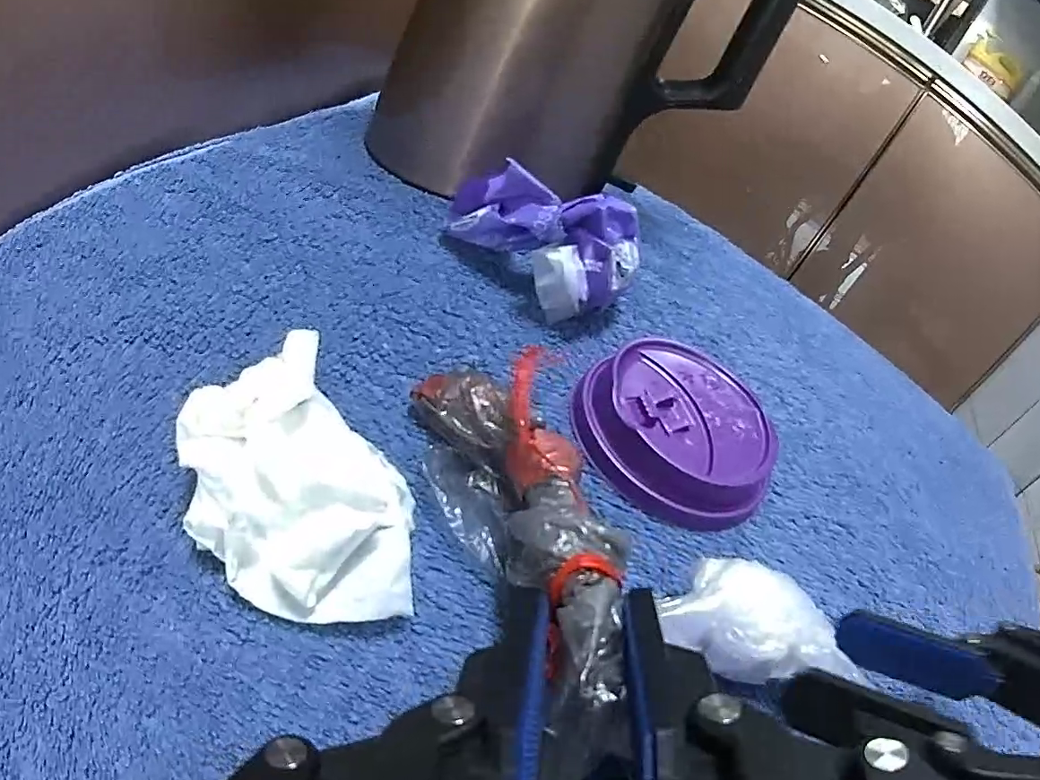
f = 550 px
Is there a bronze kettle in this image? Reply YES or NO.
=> YES
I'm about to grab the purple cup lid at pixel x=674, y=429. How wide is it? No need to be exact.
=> 8 cm
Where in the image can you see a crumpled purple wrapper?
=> x=550, y=223
